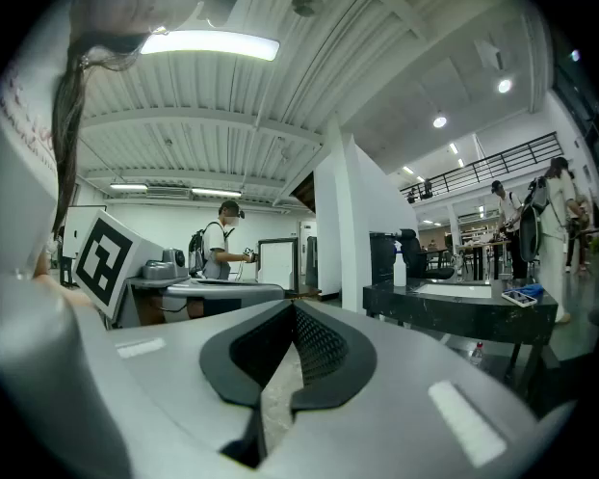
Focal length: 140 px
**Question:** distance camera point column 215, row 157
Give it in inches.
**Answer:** 89.6 inches.

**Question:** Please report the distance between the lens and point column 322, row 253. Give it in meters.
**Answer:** Maybe 2.294 meters.

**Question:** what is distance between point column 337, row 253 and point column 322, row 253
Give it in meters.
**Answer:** roughly 0.314 meters

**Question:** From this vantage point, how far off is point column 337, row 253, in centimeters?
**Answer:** I'd estimate 242.4 centimeters.

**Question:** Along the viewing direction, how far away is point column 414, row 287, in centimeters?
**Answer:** Point column 414, row 287 sits about 72.4 centimeters away.

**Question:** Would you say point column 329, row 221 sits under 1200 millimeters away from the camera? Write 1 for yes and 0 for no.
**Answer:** 0

